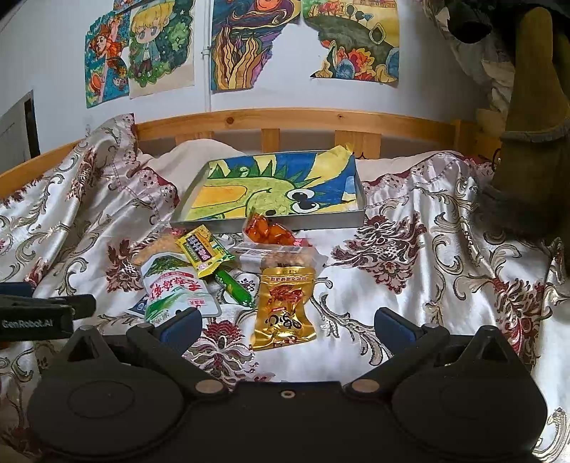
Depth to the gold packet at (x=285, y=310), please. In cm, please. Reply in plain English. Its depth is about 26.9 cm.
How far off is the surface at (x=109, y=296) from whoever took this picture? In cm, please. Reply in plain English. It's 31.5 cm away.
Quick one: depth of the surface at (x=467, y=63)? In cm, please. Reply in plain English. Roughly 38.6 cm.
does the camera sit more than 26 cm from the surface at (x=369, y=230) Yes
Depth of the surface at (x=208, y=173) from the viewer? In cm, please. Reply in plain English. Estimated at 63.0 cm.
Find out if the surface at (x=335, y=354) is farther than 32 cm from the camera No
From where this photo was taken, how far away is the surface at (x=292, y=367)? In cm, please. Reply in plain English. It's about 23.0 cm away.
Say how far the gold packet at (x=285, y=310) is from the surface at (x=369, y=230). In cm, please. Reply in plain English. That's roughly 23.1 cm.
